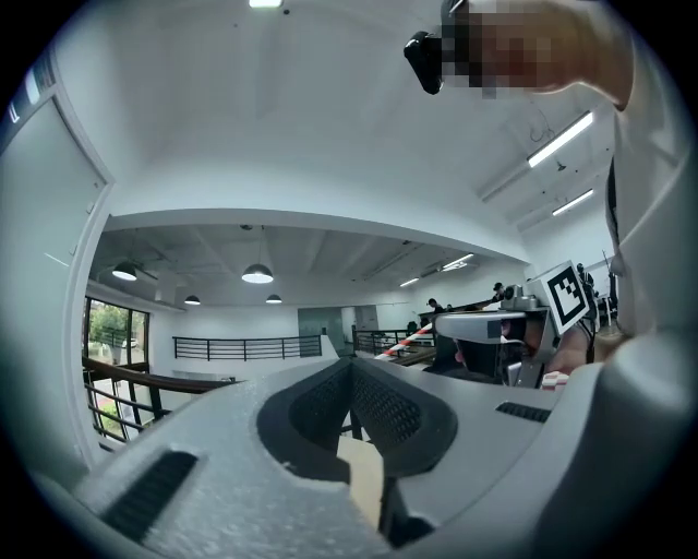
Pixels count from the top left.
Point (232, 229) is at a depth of 3.37 m.
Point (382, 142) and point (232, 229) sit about 3.64 m from each other.
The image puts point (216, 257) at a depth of 4.15 m.
